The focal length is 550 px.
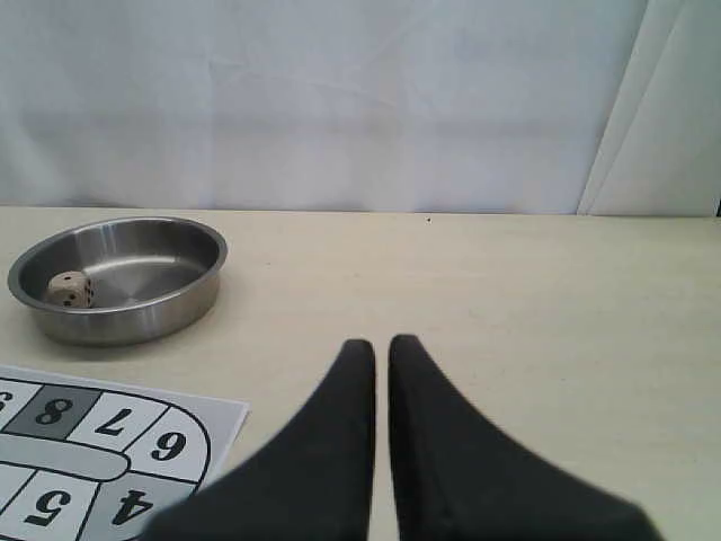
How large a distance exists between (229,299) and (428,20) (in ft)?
1.199

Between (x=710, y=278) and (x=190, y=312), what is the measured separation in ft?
1.728

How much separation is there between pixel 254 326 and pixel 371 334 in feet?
0.341

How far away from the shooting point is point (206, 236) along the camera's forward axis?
543 millimetres

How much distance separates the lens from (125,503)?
1.094ft

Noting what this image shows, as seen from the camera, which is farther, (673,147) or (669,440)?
(673,147)

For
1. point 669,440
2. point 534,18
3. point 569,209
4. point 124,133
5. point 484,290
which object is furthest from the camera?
point 569,209

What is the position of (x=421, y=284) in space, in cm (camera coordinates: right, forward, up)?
(6.3, 56.4, -3.6)

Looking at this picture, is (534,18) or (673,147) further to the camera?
(673,147)

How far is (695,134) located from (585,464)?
48.6cm

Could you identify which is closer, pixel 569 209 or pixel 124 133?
pixel 124 133

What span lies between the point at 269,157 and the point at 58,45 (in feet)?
0.838

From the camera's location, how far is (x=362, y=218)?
70.5 centimetres

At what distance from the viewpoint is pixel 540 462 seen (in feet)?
0.224

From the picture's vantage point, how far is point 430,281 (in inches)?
22.39

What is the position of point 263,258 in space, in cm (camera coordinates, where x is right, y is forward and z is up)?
(-10.5, 60.1, -1.1)

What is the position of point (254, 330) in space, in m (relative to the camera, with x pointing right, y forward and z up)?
(-0.092, 0.486, -0.072)

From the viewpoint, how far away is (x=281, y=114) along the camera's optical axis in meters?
0.657

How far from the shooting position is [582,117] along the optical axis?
664 mm

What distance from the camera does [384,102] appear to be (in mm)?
652

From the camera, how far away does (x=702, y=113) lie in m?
0.659

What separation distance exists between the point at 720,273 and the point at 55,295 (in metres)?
0.662

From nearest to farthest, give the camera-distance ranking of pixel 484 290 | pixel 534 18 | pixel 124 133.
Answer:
pixel 484 290 → pixel 534 18 → pixel 124 133
